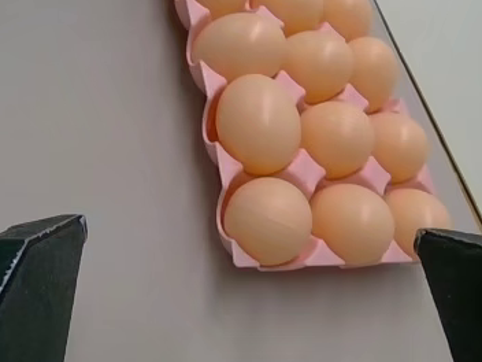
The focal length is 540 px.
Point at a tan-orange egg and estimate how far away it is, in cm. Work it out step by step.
Location: (269, 218)
Endpoints: (238, 190), (302, 248)
Span in the image = sqrt((302 - 238)^2 + (248 - 190)^2) = 86 px
Actual span ≈ 3.6 cm
Distance from the camera = focal length * actual span / span in the image = 540 * 3.6 / 86 = 22.6 cm
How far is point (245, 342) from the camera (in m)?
0.222
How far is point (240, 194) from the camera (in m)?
0.230
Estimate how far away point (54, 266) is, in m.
0.085
